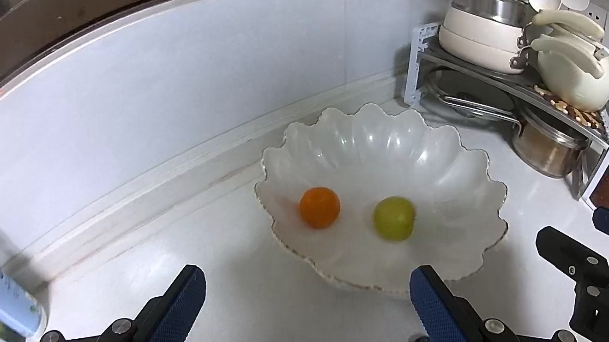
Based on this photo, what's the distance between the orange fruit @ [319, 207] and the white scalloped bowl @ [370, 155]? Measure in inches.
Best guess: 5.2 inches.
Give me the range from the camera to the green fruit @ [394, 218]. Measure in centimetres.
28.8 centimetres.
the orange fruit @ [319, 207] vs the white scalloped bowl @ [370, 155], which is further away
It's the white scalloped bowl.
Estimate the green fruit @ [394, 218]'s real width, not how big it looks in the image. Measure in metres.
0.046 metres wide.
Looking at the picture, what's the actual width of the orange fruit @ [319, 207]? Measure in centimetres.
4.5 centimetres
